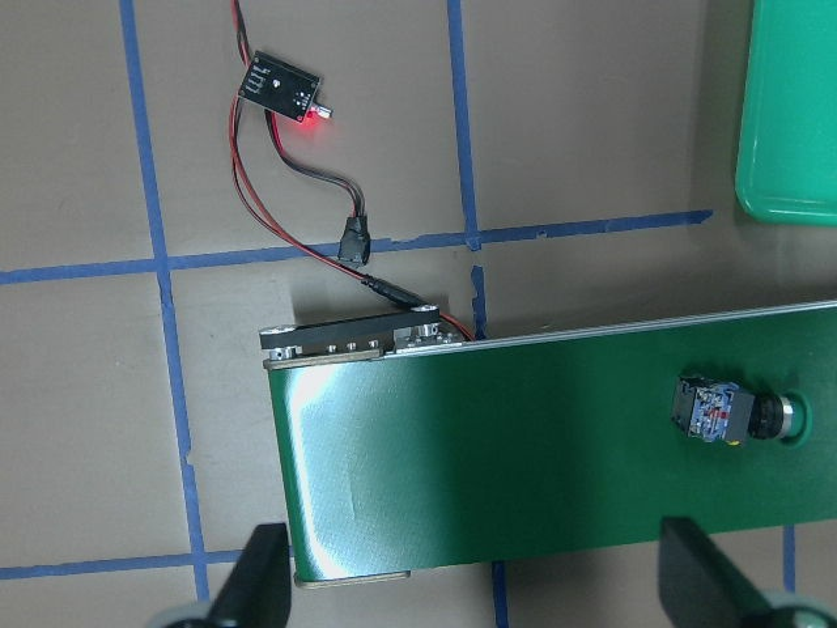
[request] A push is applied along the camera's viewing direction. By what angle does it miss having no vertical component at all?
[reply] 84°
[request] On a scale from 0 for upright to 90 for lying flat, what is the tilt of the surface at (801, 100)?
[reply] 89°
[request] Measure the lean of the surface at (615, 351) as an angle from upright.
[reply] 89°
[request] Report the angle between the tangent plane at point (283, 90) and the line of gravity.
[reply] 84°
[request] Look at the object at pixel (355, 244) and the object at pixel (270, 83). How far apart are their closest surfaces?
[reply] 8 cm
